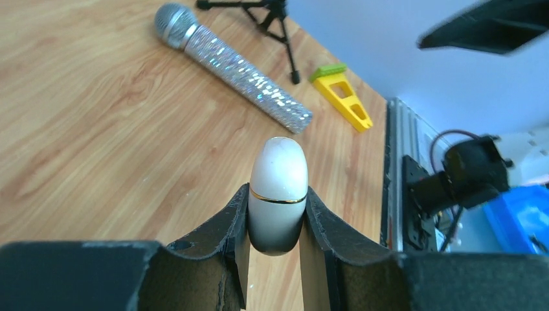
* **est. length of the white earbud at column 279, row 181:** 4.5 centimeters.
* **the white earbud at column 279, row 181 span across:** 2.1 centimeters.
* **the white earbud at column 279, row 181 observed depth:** 9.9 centimeters.
